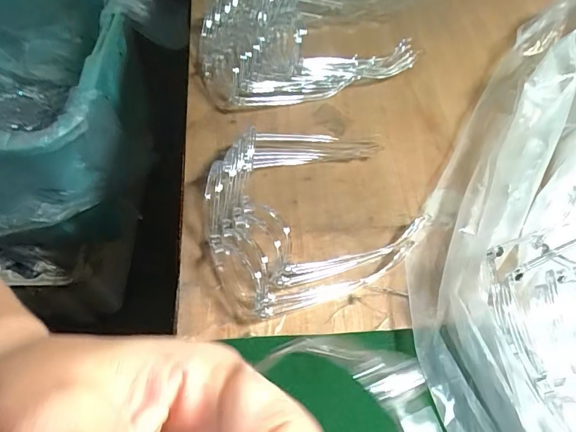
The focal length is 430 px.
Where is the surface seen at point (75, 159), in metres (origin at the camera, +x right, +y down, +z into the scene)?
(-0.303, -0.081, 0.621)

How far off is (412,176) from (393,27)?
10.16 inches

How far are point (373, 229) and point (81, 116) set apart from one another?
1.365ft

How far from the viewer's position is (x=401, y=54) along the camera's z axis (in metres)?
0.450

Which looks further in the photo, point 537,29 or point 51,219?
point 51,219

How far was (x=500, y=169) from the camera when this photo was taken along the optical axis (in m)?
0.367

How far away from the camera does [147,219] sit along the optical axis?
767 millimetres

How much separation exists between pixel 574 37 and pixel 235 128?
327 mm

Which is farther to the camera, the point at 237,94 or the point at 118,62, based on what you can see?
the point at 118,62

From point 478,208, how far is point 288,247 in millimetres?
164

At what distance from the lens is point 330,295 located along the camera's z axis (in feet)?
1.097

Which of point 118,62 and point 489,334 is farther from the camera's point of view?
point 118,62

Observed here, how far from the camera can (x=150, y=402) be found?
0.116 meters

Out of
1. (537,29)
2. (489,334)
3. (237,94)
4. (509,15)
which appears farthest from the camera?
(509,15)

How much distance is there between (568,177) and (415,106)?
162 mm

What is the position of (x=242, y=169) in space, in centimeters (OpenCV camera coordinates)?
(-4.0, -4.1, 38.0)

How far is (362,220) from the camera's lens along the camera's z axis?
0.377 metres

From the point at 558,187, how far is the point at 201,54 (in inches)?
14.66

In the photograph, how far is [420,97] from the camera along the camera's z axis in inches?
17.82

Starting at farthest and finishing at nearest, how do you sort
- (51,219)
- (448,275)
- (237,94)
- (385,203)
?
1. (51,219)
2. (237,94)
3. (385,203)
4. (448,275)

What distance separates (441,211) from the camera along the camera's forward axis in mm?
380

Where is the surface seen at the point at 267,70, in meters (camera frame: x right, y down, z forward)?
(-0.021, -0.151, 0.443)

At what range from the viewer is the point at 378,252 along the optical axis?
1.153 feet
